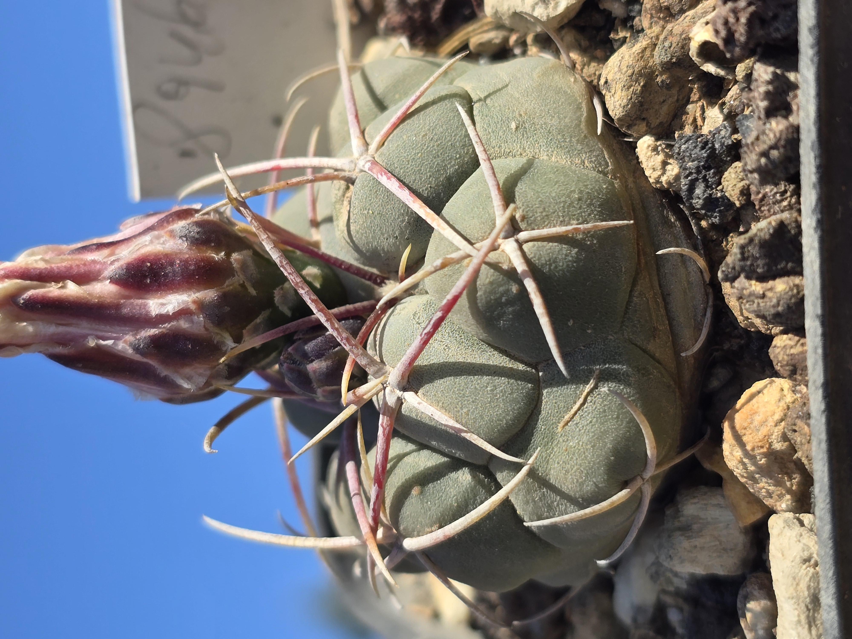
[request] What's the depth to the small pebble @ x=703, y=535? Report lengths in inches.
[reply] 3.7 in
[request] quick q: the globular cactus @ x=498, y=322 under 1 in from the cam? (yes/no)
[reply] No
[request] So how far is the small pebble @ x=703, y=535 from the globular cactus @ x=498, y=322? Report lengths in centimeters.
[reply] 3.4 cm
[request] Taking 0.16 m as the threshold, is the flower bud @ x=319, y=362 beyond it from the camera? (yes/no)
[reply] No
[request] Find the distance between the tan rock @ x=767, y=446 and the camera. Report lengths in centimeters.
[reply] 8.0 cm
